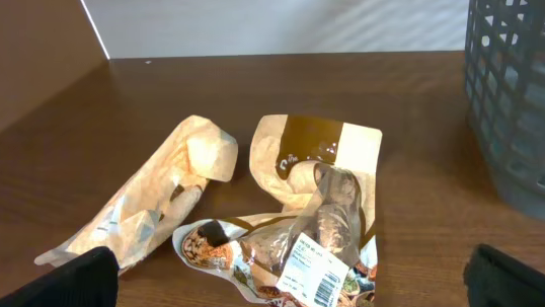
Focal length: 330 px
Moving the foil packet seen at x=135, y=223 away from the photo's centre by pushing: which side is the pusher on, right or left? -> Right.
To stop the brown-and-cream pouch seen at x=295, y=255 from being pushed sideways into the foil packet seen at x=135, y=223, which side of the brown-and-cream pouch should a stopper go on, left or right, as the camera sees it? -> Left.
